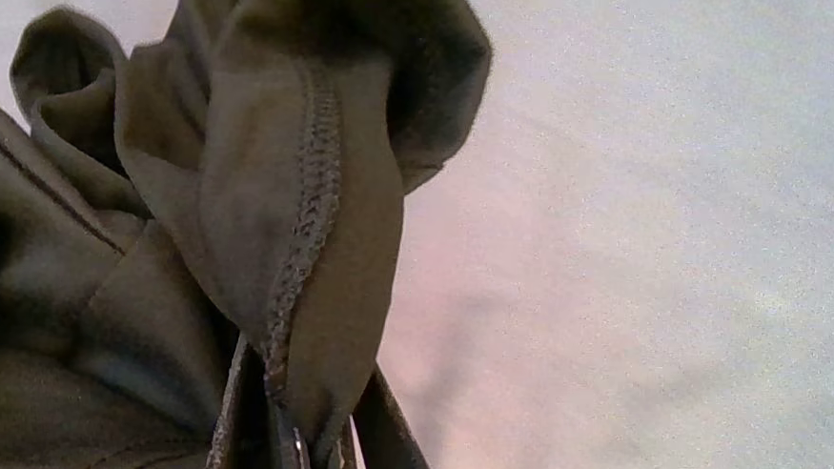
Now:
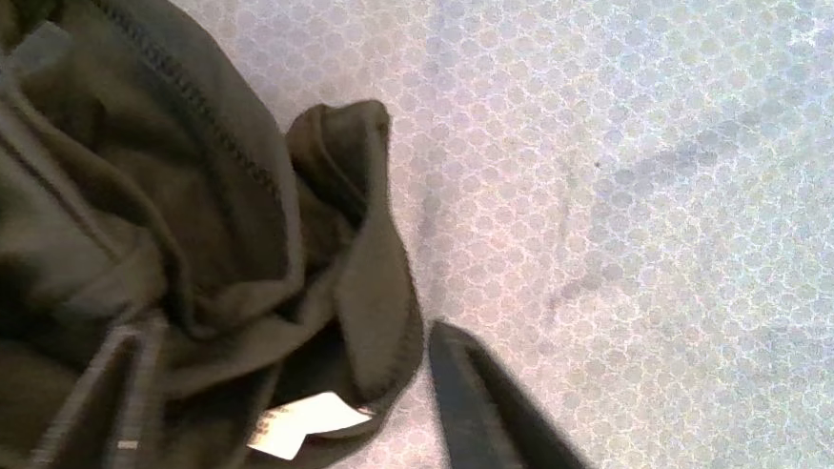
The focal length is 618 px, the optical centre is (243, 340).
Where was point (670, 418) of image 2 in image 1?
out of view
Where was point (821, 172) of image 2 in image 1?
[751, 404]
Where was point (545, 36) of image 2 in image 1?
[621, 305]
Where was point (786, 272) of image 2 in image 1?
[728, 457]
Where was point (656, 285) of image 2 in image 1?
[660, 455]
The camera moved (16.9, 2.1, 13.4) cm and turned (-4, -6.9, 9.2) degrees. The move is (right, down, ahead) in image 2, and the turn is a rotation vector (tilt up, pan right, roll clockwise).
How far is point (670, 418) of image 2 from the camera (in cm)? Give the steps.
Match in image 1: out of view, so can't triangulate
Estimated depth ≈ 23.4 cm
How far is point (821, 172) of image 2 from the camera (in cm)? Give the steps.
Match in image 1: (751, 404)
Lens distortion: too large to triangulate
Estimated depth ≈ 22.9 cm
